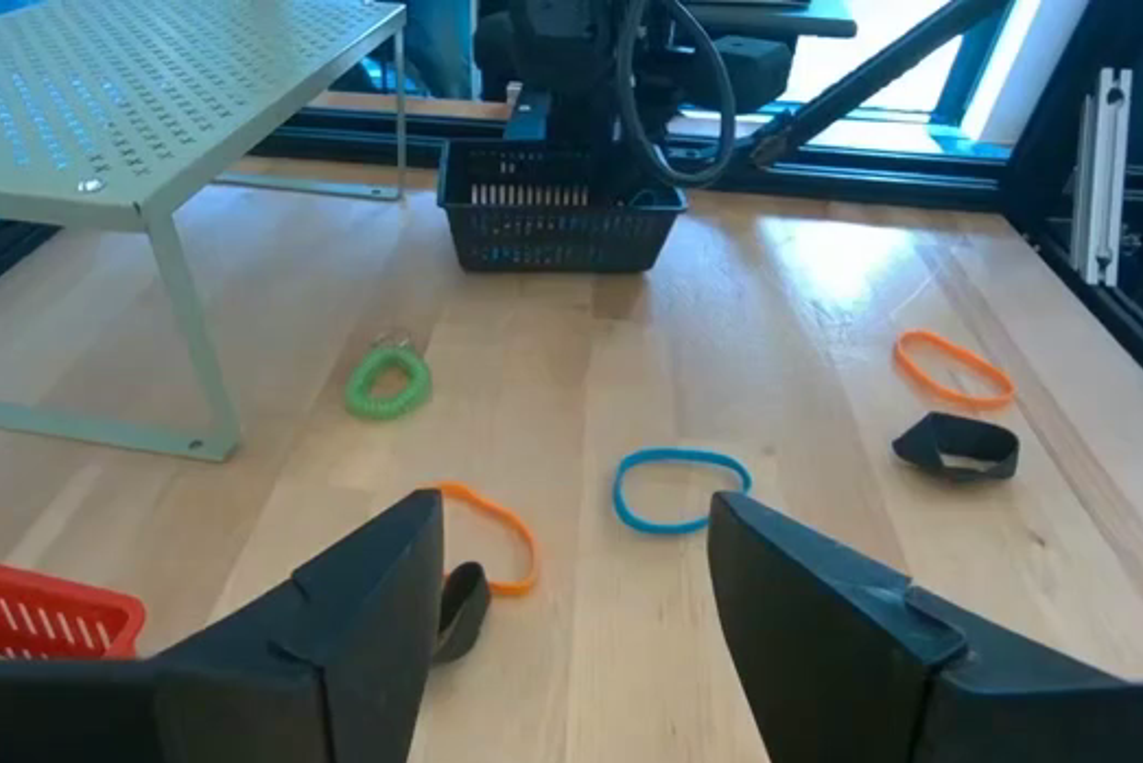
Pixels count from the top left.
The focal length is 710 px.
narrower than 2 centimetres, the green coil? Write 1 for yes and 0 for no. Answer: 0
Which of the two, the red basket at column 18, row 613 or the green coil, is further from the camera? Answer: The green coil
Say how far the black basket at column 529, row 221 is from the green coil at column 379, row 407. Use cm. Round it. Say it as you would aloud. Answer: Sixteen centimetres
